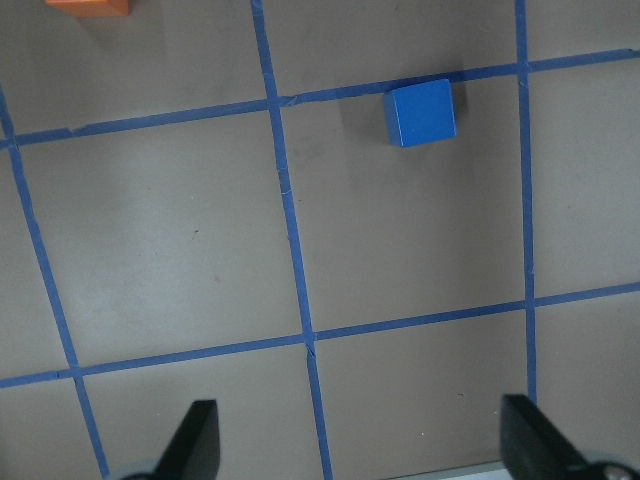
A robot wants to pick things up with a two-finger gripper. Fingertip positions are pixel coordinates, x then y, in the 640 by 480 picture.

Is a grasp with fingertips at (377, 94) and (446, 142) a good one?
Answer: Yes

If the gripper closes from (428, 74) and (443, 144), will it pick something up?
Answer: Yes

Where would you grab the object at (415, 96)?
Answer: [[372, 121], [459, 116]]

